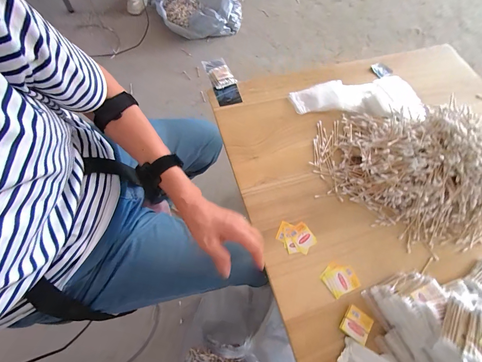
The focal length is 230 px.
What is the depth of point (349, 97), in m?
0.572
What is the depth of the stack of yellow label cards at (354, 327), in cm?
38.5
